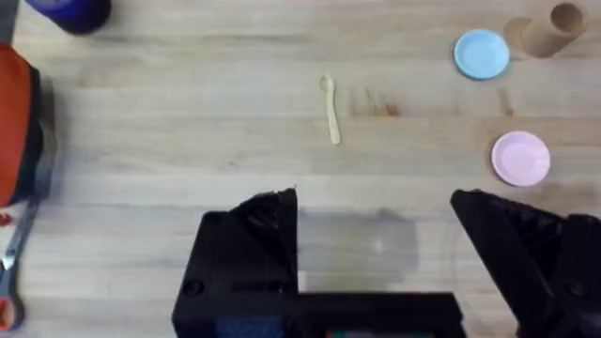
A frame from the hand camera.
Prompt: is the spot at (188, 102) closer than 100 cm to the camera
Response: Yes.

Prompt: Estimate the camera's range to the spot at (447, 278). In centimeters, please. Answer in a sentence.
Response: In camera coordinates, the spot at (447, 278) has a depth of 47.2 cm.

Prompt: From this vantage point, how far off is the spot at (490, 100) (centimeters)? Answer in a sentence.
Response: The spot at (490, 100) sits 50.9 cm from the camera.

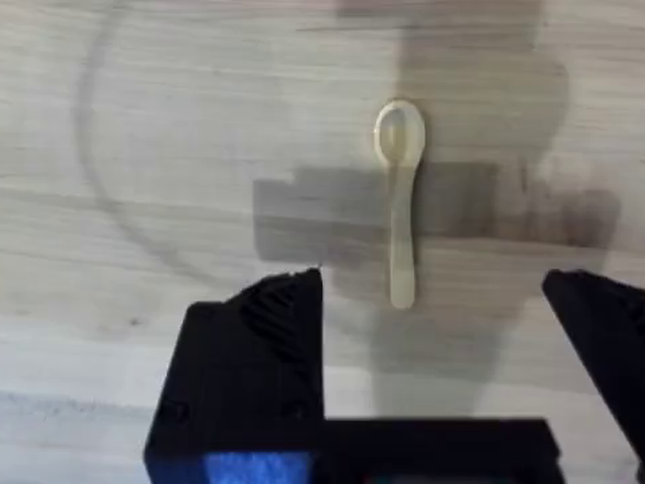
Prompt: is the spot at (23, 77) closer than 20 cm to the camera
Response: No.

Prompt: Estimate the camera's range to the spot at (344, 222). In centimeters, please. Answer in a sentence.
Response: In camera coordinates, the spot at (344, 222) has a depth of 26.1 cm.

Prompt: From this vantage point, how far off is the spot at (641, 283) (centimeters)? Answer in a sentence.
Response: The spot at (641, 283) sits 26.3 cm from the camera.

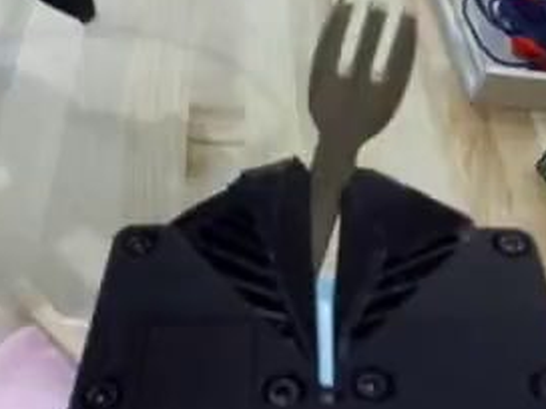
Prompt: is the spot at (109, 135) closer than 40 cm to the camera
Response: No.

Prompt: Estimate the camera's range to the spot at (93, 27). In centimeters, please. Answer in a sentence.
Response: In camera coordinates, the spot at (93, 27) has a depth of 62.7 cm.

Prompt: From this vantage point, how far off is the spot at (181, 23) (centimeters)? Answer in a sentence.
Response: The spot at (181, 23) sits 65.2 cm from the camera.

